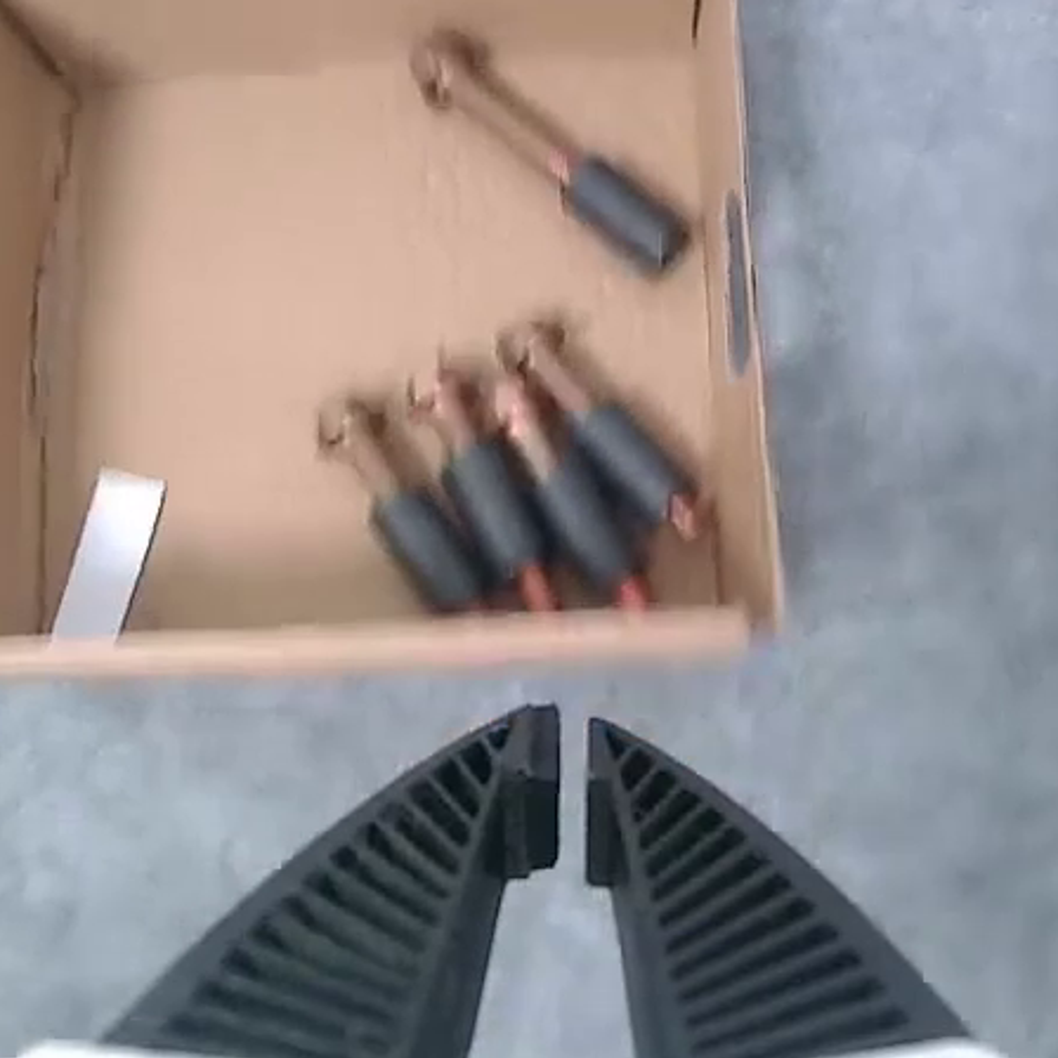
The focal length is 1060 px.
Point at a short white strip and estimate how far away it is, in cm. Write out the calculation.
Location: (105, 556)
Edge pixels: (76, 551), (142, 571)
Span in the image = √((142 − 76)² + (571 − 551)²) = 69 px
Real span ≈ 1.8 cm
Depth = focal length × real span / span in the image = 1060 × 1.8 / 69 = 27.7 cm
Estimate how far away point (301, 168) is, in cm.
30.0
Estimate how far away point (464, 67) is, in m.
0.289
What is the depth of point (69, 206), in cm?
29.8
